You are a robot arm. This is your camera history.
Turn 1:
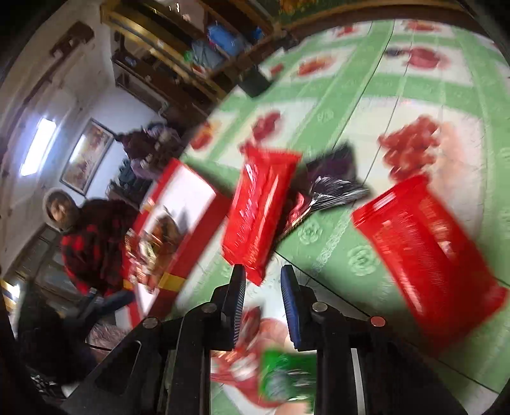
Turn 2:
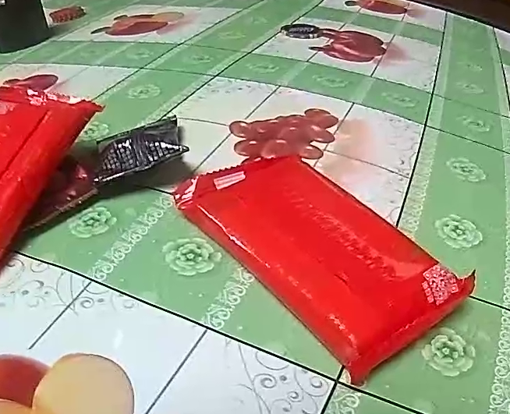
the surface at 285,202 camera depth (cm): 18
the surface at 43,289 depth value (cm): 16
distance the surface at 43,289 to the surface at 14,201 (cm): 4
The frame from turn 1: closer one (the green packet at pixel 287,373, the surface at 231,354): green packet at pixel 287,373
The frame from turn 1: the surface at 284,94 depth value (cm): 27
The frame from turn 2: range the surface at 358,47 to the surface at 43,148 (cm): 29
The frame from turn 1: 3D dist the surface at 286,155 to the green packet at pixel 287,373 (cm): 16
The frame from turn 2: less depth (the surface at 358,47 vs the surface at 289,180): surface at 289,180
